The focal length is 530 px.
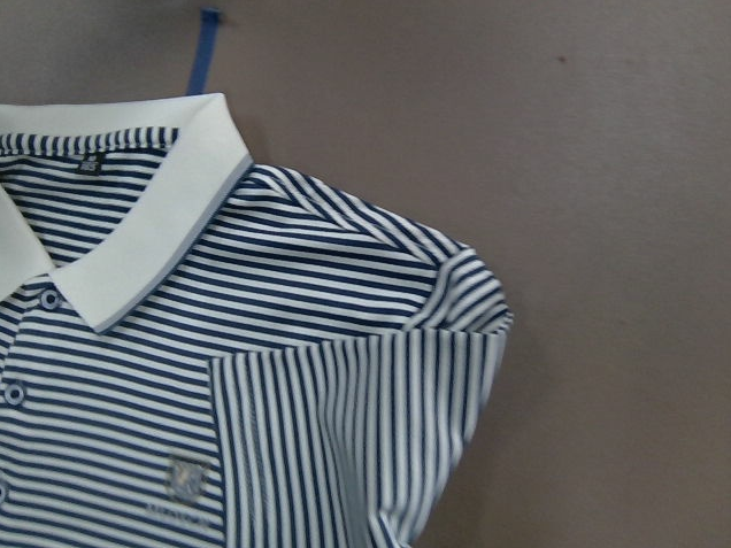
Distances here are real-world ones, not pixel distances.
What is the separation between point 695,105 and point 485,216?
0.106 meters

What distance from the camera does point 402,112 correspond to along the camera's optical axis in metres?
0.262

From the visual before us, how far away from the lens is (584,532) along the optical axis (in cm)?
21.7

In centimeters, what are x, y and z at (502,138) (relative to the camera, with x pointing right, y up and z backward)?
(6.5, 6.4, -25.1)

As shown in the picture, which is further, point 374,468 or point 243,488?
point 243,488

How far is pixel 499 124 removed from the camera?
25.3 cm

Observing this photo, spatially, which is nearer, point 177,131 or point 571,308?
point 571,308

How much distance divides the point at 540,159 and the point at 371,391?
13.1 centimetres

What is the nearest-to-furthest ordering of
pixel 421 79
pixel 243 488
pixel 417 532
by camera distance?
pixel 417 532 → pixel 243 488 → pixel 421 79

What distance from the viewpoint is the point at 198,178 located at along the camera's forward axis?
264 millimetres

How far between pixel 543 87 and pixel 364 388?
164 millimetres

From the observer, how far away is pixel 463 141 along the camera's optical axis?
0.254 m

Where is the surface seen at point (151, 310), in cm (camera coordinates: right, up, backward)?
(-10.7, -1.8, -26.5)

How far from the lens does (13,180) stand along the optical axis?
11.65 inches

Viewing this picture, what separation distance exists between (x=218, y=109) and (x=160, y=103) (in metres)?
0.038

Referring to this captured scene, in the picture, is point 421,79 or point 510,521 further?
point 421,79

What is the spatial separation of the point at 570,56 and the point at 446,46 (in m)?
0.059

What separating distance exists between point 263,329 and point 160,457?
76 millimetres

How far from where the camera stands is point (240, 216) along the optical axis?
0.869 feet

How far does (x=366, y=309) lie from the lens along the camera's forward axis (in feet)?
0.803

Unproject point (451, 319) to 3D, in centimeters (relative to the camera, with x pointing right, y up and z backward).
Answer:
(3.7, -2.0, -22.8)

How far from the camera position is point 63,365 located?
0.871ft

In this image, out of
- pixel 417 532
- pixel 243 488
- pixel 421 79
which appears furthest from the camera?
pixel 421 79
